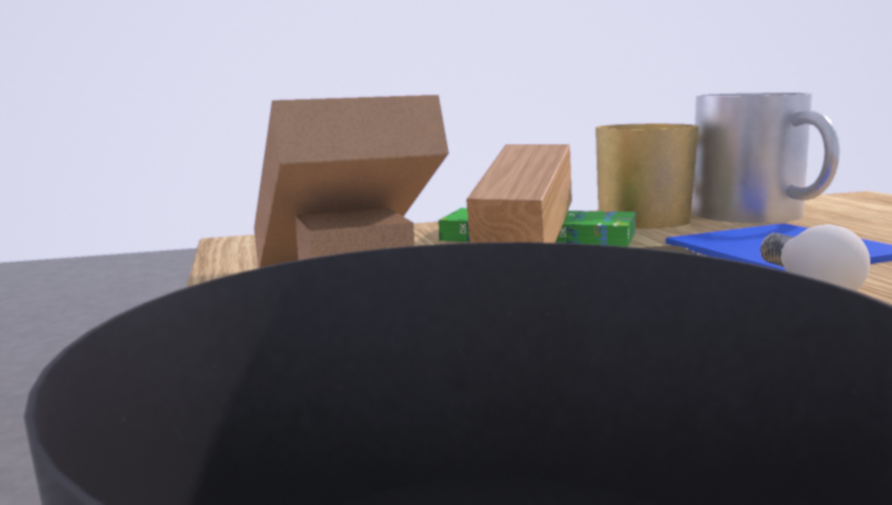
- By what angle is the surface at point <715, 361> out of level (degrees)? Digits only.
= 84
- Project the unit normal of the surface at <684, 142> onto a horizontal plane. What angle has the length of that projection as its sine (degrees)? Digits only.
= 87
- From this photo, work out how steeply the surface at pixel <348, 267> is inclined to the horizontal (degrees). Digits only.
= 87
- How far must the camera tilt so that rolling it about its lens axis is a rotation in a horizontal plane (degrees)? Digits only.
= 78
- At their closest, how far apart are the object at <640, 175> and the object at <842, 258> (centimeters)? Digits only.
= 15.7
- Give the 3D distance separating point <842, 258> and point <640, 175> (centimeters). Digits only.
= 21.8
